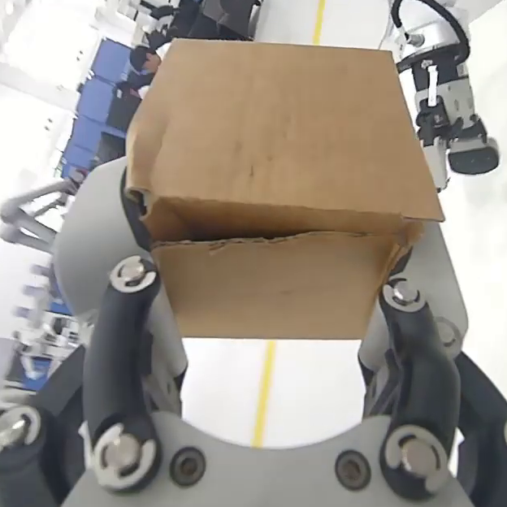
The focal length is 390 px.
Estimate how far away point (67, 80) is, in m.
7.010
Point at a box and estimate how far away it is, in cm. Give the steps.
Position in the image: (280, 175)
Edges: (128, 187), (435, 193)
Apparent size = √((435 − 128)² + (193 − 187)²) = 307 px
Physical size ≈ 7.8 cm
Depth = focal length × physical size / apparent size = 390 × 7.8 / 307 = 9.9 cm
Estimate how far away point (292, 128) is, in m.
0.113
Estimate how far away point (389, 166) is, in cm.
10.5
